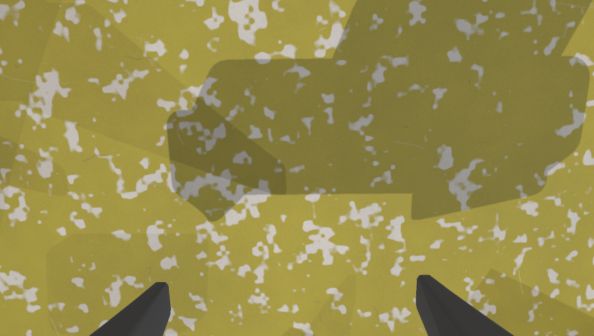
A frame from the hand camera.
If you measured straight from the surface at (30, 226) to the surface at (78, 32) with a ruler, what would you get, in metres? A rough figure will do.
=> 0.09 m
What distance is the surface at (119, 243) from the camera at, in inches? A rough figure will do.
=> 8 in
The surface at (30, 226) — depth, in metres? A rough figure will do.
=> 0.19 m
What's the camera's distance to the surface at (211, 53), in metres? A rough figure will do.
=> 0.18 m
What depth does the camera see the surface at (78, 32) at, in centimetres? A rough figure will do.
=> 17 cm
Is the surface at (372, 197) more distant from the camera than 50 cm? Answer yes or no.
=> no
